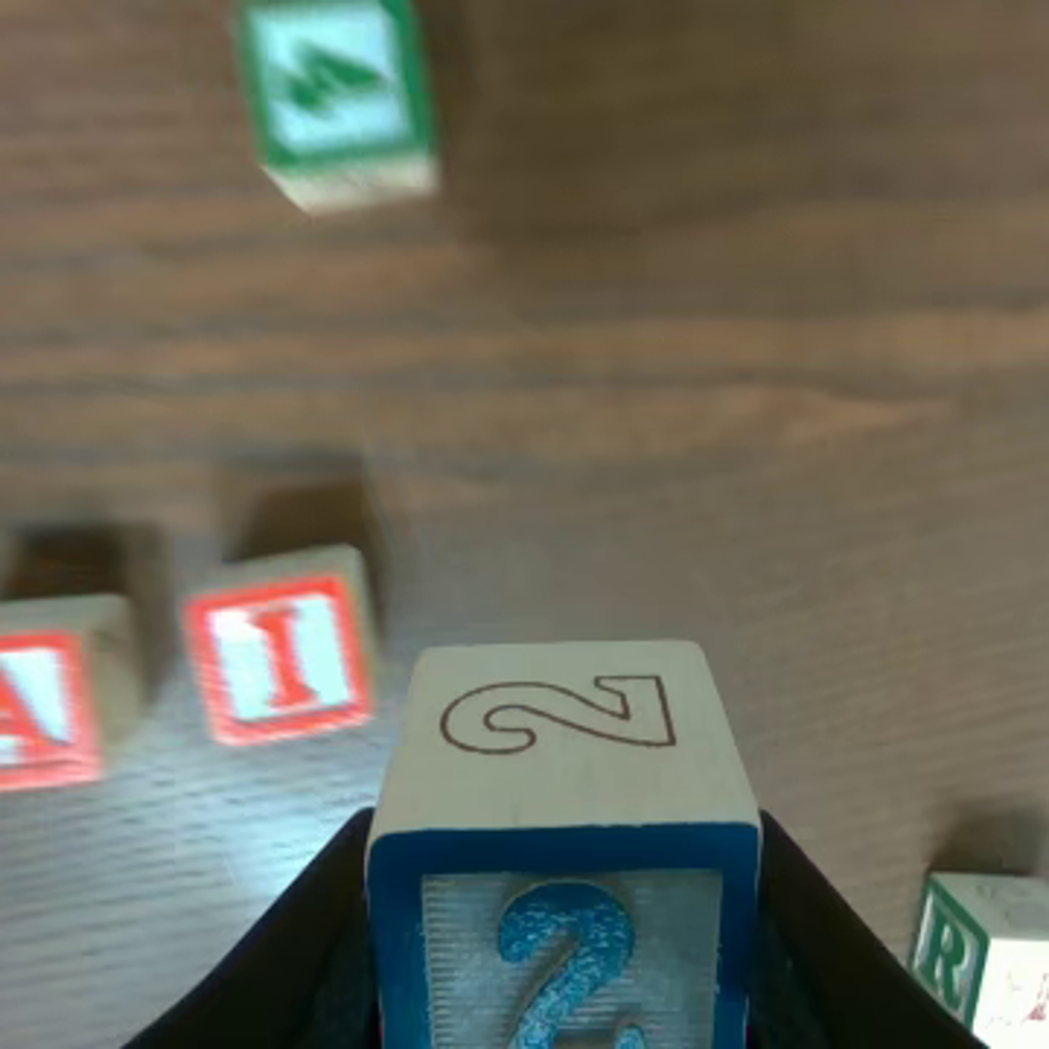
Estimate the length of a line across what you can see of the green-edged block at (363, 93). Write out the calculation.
Real span ≈ 3.0 cm
Opposite edges: (251, 110), (424, 84)
Span in pixels = √((424 − 251)² + (110 − 84)²) = 175 px
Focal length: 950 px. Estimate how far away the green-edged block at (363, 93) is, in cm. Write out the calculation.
Depth = focal length × real span / span in pixels = 950 × 3.0 / 175 = 16.3 cm
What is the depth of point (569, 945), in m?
0.08
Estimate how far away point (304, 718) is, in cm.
18.0
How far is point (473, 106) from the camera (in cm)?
19.6
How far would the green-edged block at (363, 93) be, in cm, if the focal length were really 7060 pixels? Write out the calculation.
Depth = focal length × real span / span in pixels = 7060 × 3.0 / 175 = 121.0 cm
